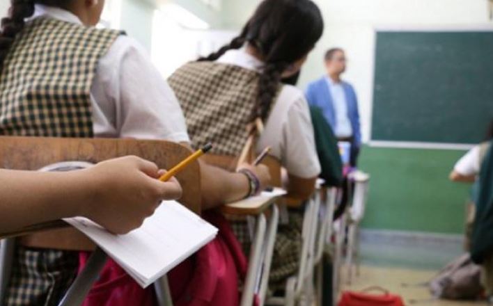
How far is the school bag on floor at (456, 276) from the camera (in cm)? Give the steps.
Opposite edges: (429, 286), (482, 286)
Real size ≈ 34.7 cm
Size in pixels = 482 − 429 = 53 px
Focal length ≈ 600 px
Depth = focal length × real size ÷ size in pixels = 600 × 34.7 ÷ 53 = 392.8 cm
